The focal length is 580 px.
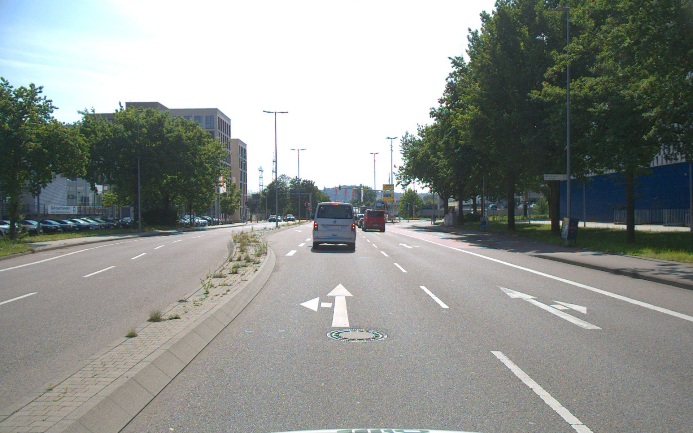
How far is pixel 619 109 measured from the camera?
85.3 ft

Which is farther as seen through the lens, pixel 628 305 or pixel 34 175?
pixel 34 175

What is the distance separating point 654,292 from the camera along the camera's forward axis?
11.7m

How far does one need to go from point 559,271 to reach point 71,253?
2146 centimetres

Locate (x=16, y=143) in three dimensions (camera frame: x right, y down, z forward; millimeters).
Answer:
(-19068, -3778, 33126)

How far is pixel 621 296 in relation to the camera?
36.1 feet

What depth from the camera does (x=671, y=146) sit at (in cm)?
2921

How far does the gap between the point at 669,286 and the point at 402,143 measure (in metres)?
66.5

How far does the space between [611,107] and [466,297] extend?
19.0m

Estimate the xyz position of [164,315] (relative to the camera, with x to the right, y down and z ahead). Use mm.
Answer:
(-2457, 1280, 7629)

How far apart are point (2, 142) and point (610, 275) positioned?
33.1 meters

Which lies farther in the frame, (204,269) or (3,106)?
(3,106)

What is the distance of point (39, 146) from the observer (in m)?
32.6

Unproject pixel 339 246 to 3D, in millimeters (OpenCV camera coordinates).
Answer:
(-580, 1489, 26688)

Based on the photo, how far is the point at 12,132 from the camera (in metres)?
35.3

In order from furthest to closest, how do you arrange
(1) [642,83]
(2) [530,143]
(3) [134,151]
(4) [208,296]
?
(3) [134,151] → (2) [530,143] → (1) [642,83] → (4) [208,296]

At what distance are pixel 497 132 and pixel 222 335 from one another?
31319 millimetres

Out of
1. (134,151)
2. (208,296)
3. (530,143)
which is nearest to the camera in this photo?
(208,296)

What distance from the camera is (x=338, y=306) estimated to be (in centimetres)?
969

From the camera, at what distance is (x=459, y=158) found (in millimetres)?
46216

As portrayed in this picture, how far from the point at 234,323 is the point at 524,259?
1429 centimetres

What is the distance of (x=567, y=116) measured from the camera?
90.7 feet

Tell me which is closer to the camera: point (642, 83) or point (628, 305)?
point (628, 305)
